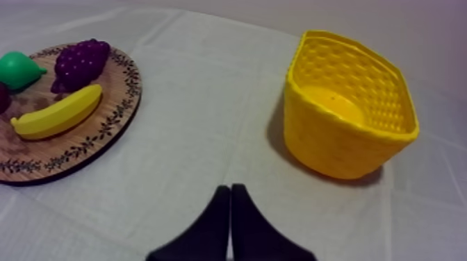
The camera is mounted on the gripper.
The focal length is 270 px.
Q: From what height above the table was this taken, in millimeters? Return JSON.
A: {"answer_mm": 264}
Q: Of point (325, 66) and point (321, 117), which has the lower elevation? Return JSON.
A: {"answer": "point (325, 66)"}
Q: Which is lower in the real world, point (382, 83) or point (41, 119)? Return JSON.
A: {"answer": "point (41, 119)"}
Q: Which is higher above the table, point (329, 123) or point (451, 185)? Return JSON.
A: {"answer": "point (329, 123)"}
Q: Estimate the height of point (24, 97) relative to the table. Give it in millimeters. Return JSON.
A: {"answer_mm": 0}
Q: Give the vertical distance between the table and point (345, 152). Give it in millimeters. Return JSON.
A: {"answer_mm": 61}
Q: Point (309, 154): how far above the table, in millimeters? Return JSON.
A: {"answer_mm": 31}
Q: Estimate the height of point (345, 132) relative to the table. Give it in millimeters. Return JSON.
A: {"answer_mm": 91}
